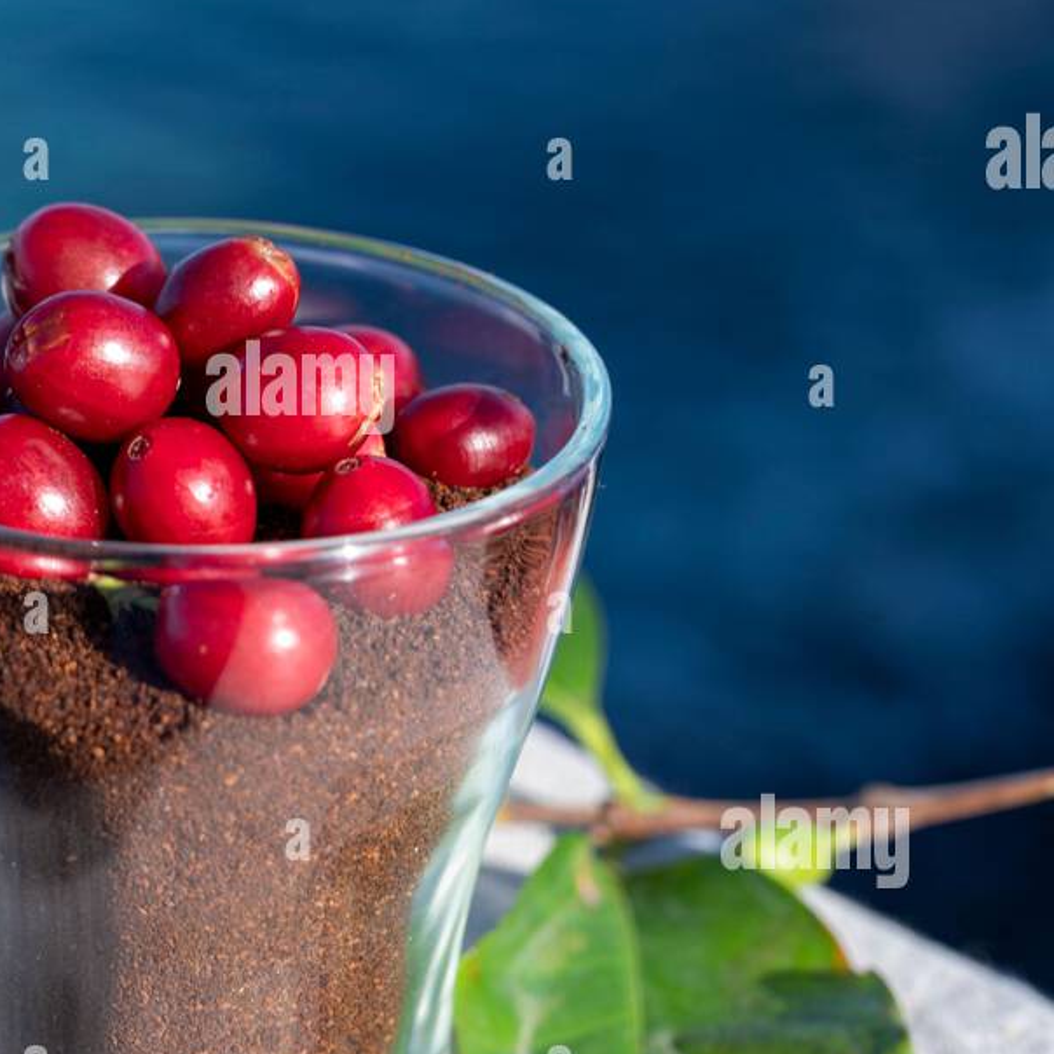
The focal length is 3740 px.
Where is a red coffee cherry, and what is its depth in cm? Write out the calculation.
Pixel: (248, 643)
Edges: (156, 632), (335, 655)
Apparent size = √((335 − 156)² + (655 − 632)²) = 180 px
Physical size ≈ 1.4 cm
Distance from the camera = focal length × physical size / apparent size = 3740 × 1.4 / 180 = 29.1 cm
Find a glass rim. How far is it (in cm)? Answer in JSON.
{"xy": [133, 552], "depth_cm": 29.4}
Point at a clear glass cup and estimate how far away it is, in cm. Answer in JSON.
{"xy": [157, 828], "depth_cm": 30.7}
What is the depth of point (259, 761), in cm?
30.5
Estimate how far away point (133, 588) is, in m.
0.296
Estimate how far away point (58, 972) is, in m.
0.317
